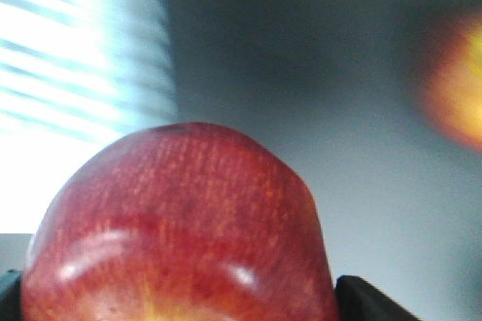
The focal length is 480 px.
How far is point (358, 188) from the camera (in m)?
0.32
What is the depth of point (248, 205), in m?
0.10
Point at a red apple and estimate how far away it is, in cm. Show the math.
Pixel: (187, 223)
Edges: (22, 280), (330, 280)
Span in the image = 330 - 22 = 308 px
Actual span: about 6.7 cm
Distance = focal length * actual span / span in the image = 480 * 6.7 / 308 = 10.4 cm
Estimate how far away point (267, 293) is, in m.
0.09
